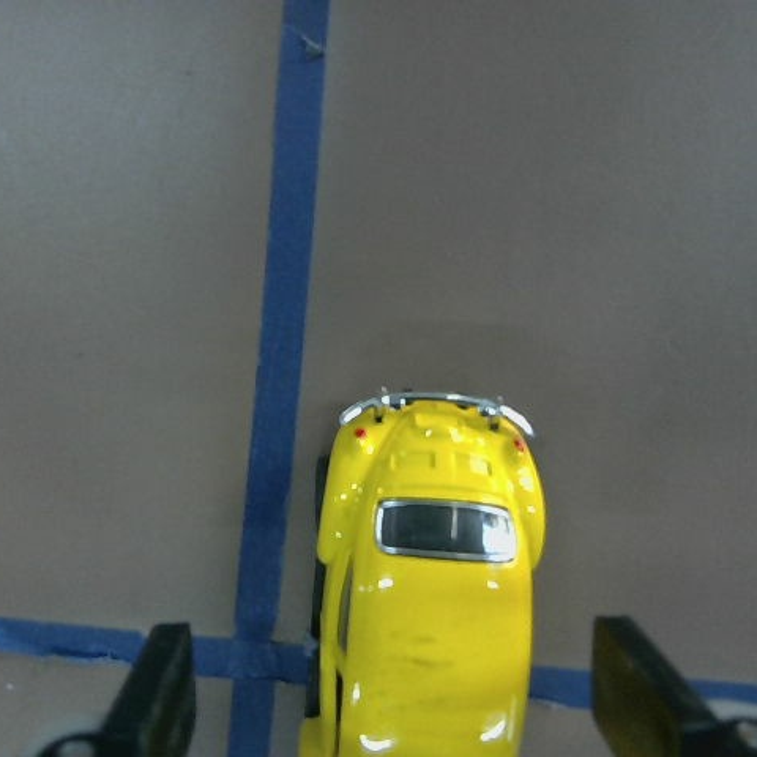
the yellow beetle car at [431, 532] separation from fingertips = 38 mm.
